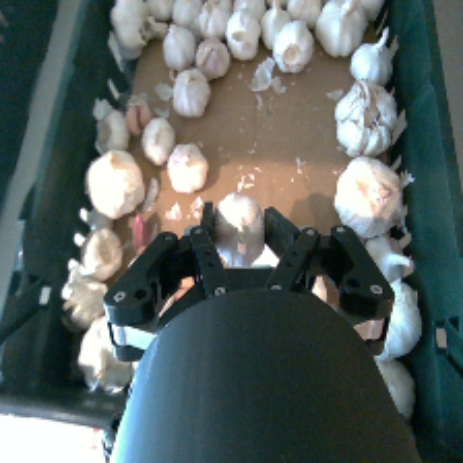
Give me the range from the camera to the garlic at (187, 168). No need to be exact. about 27 cm
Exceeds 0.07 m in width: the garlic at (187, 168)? no
